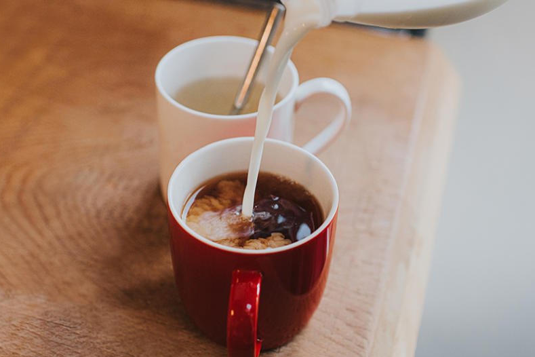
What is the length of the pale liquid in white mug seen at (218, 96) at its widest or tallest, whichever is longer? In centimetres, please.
6.7cm.
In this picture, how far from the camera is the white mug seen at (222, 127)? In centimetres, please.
53.0cm.
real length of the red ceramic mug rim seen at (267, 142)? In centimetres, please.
8.7cm.
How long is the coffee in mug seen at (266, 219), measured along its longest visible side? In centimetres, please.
7.4cm.
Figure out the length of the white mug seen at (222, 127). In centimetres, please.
11.2cm.
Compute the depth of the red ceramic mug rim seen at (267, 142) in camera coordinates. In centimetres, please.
51.8cm.
